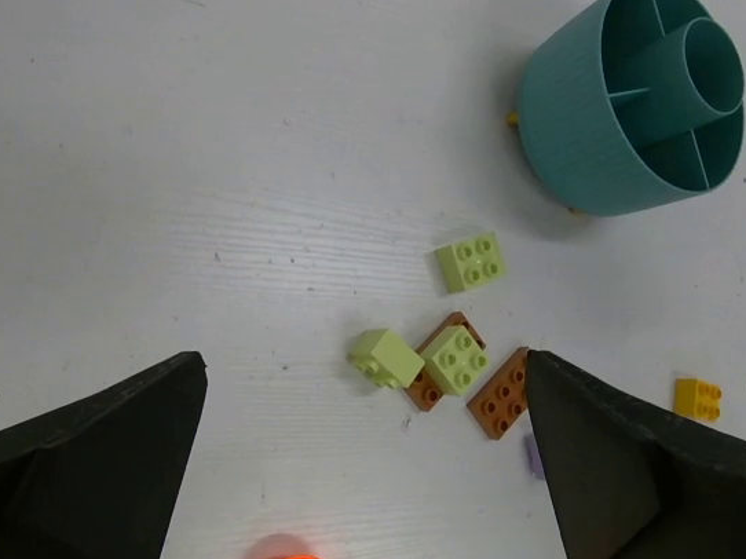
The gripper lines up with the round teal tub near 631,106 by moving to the right.
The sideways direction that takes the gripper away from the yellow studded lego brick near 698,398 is left.
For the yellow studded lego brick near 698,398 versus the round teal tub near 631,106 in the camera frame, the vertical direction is down.
